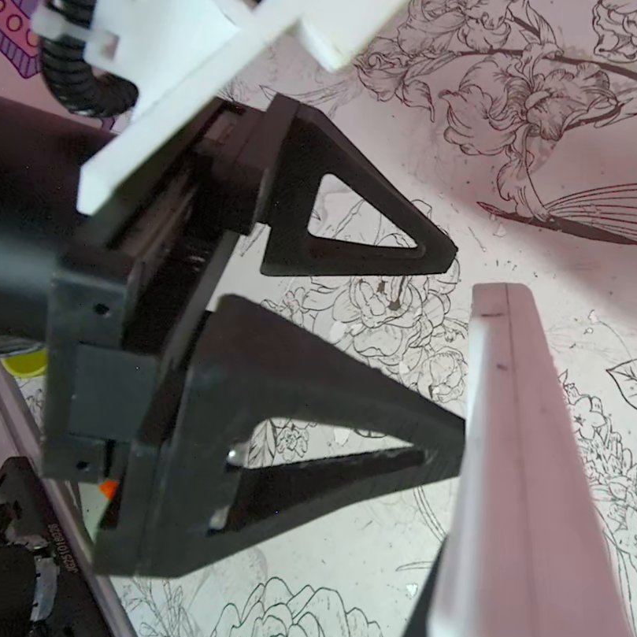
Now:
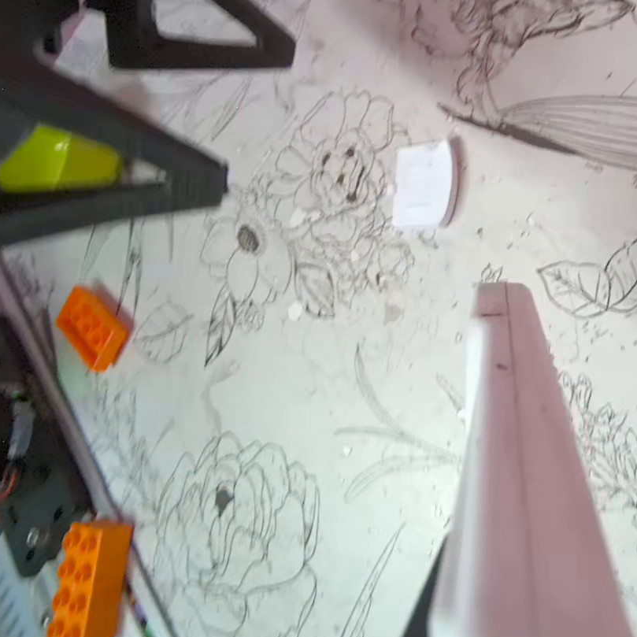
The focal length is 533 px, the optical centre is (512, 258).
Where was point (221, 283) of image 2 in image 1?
hidden
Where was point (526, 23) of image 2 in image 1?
[563, 115]
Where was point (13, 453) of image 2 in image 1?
[36, 618]
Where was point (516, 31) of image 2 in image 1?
[554, 124]
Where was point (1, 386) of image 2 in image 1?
[21, 539]
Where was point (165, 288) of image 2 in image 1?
hidden
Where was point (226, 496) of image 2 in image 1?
out of view
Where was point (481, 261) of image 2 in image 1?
hidden
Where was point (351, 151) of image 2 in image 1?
hidden
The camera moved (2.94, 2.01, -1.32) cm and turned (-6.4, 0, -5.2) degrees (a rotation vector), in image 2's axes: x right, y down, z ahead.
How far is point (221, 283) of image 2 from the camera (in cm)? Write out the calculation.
Same point in image 1: hidden, so can't triangulate
Depth ≈ 36.1 cm
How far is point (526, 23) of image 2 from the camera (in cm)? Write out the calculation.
Same point in image 1: (563, 115)
Lens distortion: small, but non-square pixels can throw off triangulation
Depth ≈ 30.7 cm
